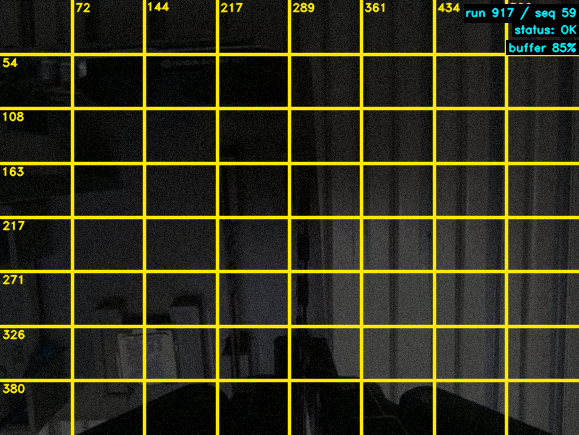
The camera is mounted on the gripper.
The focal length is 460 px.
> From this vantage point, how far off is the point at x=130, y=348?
26.4 cm from the camera.
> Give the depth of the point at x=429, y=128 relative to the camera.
Looks like 26.9 cm.
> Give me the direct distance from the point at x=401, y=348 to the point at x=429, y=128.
Close to 13.4 cm.
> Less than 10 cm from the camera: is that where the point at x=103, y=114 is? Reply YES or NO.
NO
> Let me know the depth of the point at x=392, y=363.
Approximately 28.5 cm.
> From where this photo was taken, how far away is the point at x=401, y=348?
The camera is 28.4 cm from the point at x=401, y=348.
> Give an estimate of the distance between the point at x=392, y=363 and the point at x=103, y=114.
22.8 cm or so.
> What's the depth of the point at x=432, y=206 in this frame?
Approximately 27.4 cm.
